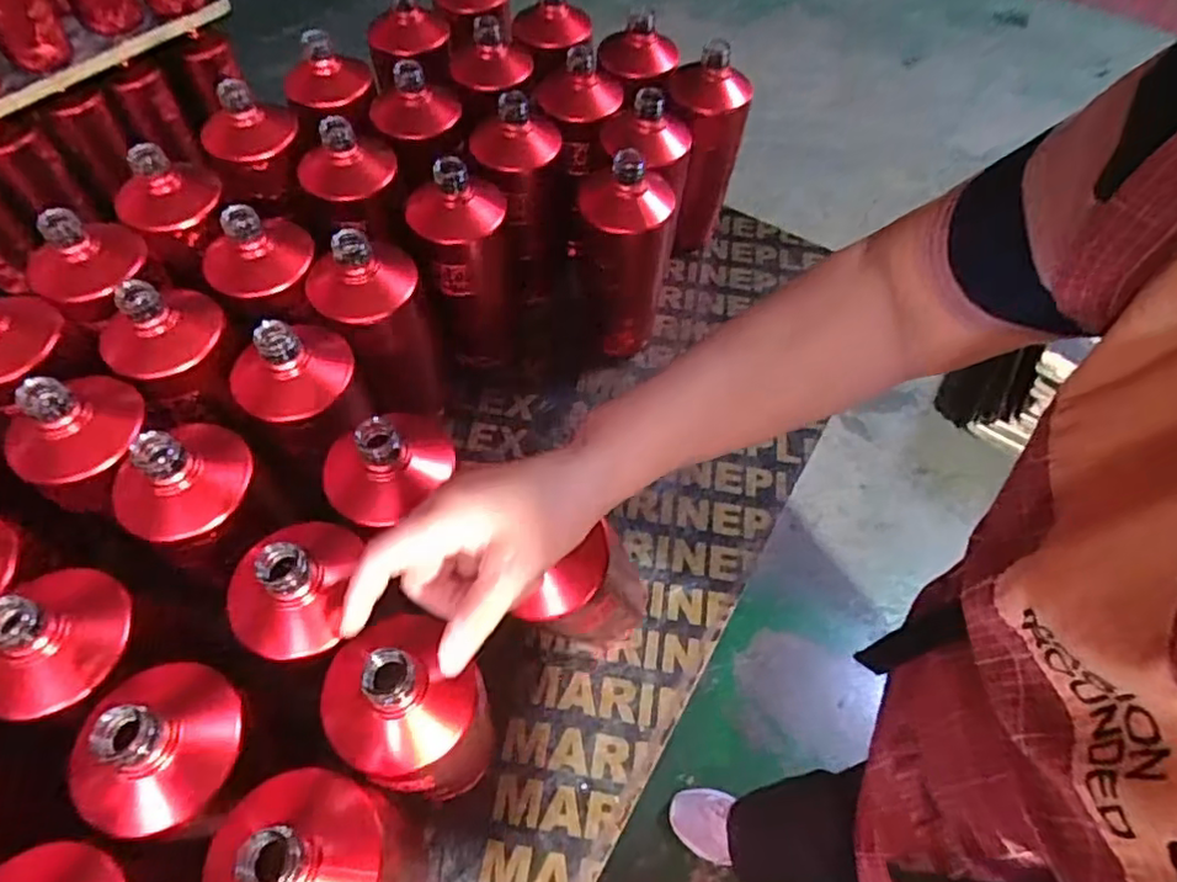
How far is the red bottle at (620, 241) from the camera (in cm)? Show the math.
Edges: (625, 149), (625, 357)
Actual size ≈ 19.0 cm
Size in the image = 357 − 149 = 208 px
Focal length ≈ 690 px
Distance = focal length × actual size ÷ size in the image = 690 × 19.0 ÷ 208 = 63.0 cm
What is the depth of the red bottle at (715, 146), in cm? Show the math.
Edges: (704, 47), (714, 229)
Actual size ≈ 18.7 cm
Size in the image = √((714 − 704)² + (229 − 47)²) = 182 px
Distance = focal length × actual size ÷ size in the image = 690 × 18.7 ÷ 182 = 70.9 cm
